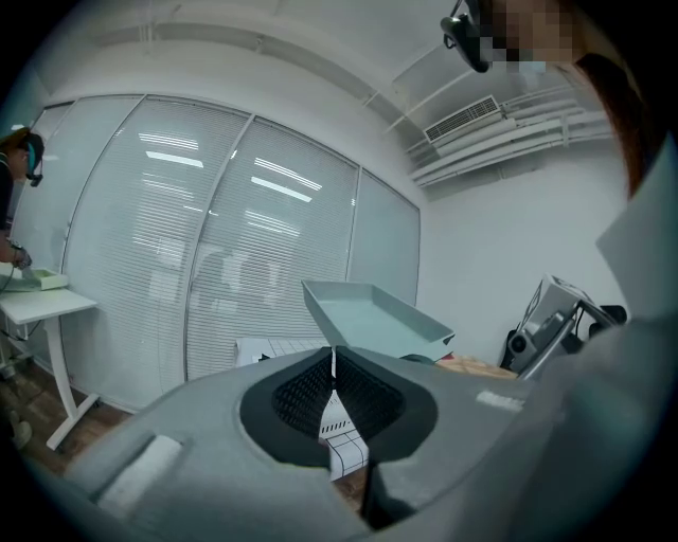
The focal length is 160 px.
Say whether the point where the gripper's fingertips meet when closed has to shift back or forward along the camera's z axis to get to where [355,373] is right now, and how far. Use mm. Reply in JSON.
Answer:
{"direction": "back", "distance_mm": 29}

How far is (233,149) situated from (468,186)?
2.437 meters

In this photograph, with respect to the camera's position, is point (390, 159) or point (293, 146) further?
point (390, 159)

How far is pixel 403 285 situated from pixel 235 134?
1.983 m

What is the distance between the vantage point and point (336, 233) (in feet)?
4.033

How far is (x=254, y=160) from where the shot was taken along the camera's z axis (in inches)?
36.61

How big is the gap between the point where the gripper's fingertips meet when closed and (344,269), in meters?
1.140

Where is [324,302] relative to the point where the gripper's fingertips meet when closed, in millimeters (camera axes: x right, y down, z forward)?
(-32, 11, 186)

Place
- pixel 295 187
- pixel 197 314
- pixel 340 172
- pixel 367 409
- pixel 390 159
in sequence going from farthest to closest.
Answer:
pixel 390 159
pixel 340 172
pixel 295 187
pixel 197 314
pixel 367 409

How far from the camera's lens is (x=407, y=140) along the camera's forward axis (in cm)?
197.8

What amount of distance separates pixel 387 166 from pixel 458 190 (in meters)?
0.973

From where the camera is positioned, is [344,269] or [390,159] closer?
[344,269]

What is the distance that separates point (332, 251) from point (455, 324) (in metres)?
1.437

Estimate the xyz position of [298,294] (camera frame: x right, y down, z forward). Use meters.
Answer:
(-0.265, 0.179, 1.049)

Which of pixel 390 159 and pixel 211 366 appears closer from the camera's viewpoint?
pixel 211 366

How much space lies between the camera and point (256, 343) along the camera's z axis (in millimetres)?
757

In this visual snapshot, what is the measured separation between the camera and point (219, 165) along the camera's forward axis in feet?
2.633

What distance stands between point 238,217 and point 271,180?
354mm

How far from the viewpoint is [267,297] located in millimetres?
948

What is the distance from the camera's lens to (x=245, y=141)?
2.907 feet

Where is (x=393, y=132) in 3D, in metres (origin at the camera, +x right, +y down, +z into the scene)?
(0.802, -1.952, 1.823)

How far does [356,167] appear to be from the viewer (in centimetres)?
139.1

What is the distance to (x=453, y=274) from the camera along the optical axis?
4.984 feet

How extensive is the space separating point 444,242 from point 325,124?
1823 millimetres

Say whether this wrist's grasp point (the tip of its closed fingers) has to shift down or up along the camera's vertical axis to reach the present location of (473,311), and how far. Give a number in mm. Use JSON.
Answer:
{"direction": "down", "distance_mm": 373}

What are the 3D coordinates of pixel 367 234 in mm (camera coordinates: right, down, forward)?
(260, -300, 1384)

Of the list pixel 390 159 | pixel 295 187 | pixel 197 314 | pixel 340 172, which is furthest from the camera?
pixel 390 159
